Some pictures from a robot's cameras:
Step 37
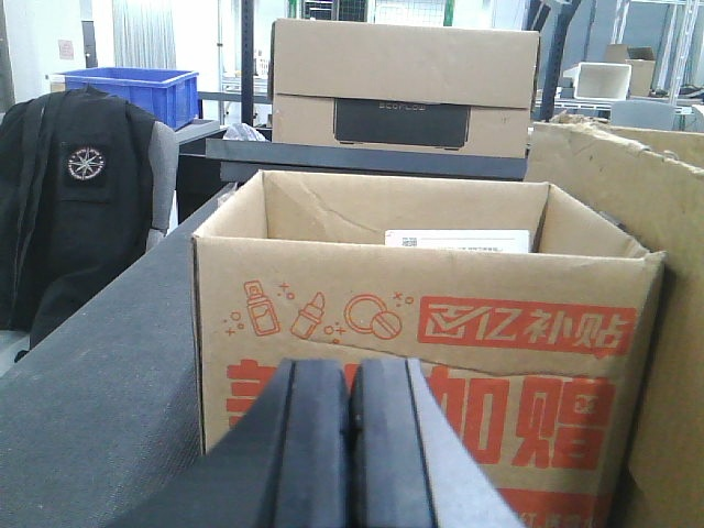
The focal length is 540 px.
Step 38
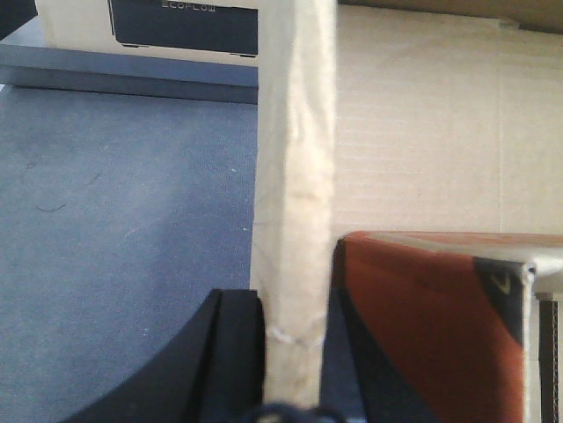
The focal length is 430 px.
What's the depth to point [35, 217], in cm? Around 57.7 centimeters
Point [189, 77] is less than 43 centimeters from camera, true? No
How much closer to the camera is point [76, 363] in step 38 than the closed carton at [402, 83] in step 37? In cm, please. 54.1 centimeters
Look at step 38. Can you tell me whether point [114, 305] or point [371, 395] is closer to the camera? Point [371, 395]
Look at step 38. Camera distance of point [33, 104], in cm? Around 72.4 centimeters
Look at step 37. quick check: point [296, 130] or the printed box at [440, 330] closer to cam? The printed box at [440, 330]
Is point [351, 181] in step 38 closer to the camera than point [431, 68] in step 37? Yes
